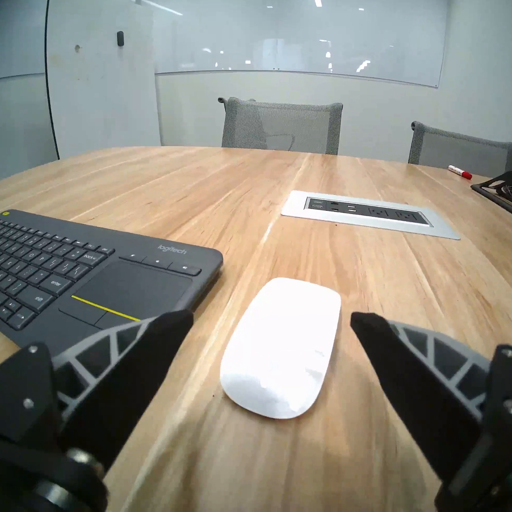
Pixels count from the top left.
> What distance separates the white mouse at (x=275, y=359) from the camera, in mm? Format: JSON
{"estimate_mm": 136}
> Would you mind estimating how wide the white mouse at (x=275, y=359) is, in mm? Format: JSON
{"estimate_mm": 57}
